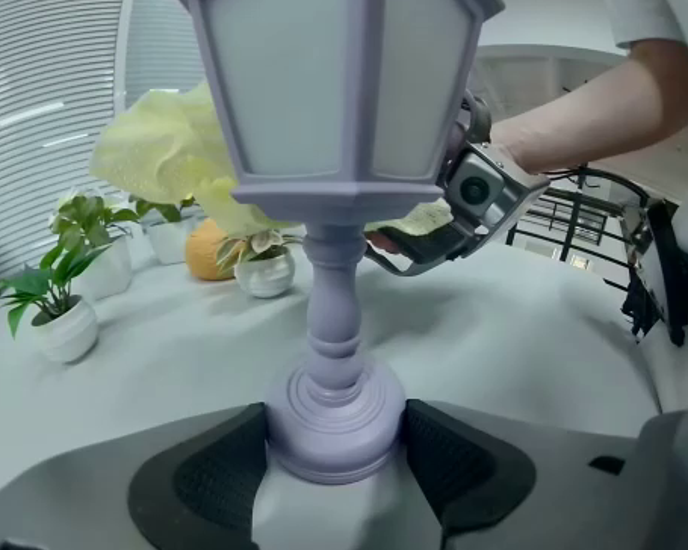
- How far apart, point to point, are pixel (493, 357) and pixel (413, 405) in cm?
- 9 cm
- How far apart, point to point, are pixel (448, 346) and pixel (513, 154) in cm?
- 16 cm
- How far apart, point to point, are pixel (474, 207) and pixel (156, 247) in cm?
- 41 cm
- I want to know how far pixel (493, 357) is from the camera. Give it in cm.
- 15 cm
- Find the distance between pixel (301, 331) and the camera. Give it in cm.
- 18 cm
- Distance of pixel (474, 207) from the lens in cm?
- 13 cm
- Can you tell me which is farther away, pixel (513, 154) or pixel (413, 405)?
- Pixel (513, 154)
- In terms of distance from the camera, does pixel (448, 346) exceed pixel (156, 247)? (Y/N)
- N
